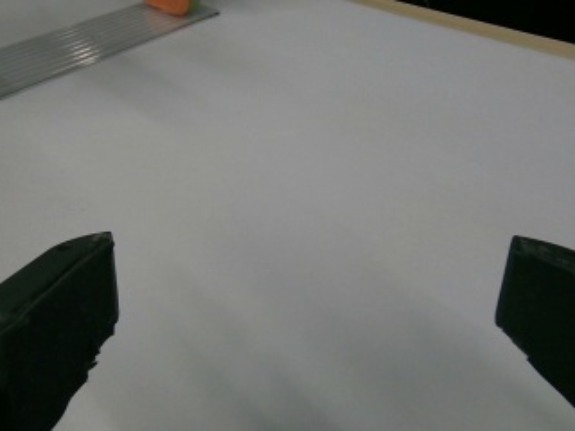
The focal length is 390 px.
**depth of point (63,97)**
0.300 m

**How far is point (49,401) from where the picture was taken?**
0.064 m

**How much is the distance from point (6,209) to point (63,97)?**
0.123 m

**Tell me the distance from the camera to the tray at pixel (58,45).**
0.361 m

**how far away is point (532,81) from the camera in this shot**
0.312 m

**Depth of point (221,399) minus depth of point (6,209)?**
-0.069 m

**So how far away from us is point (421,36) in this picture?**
0.373 m

